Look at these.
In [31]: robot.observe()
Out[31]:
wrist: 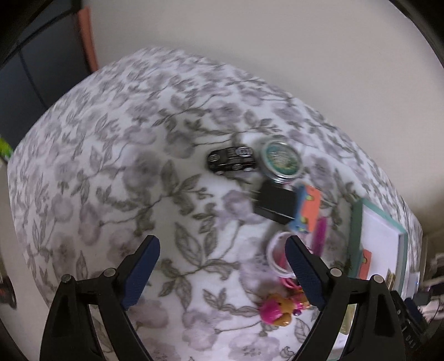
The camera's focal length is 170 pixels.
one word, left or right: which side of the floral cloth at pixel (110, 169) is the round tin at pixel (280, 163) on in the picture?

Right

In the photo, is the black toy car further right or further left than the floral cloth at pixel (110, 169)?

Right

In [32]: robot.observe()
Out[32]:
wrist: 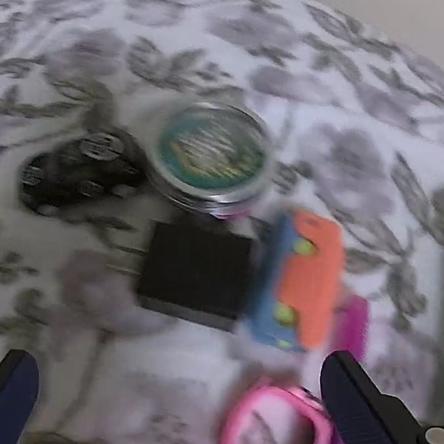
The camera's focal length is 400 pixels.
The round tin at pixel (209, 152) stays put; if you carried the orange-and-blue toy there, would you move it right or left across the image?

Left

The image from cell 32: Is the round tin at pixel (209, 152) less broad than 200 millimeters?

Yes

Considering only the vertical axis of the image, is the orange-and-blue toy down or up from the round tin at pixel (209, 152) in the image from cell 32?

Down

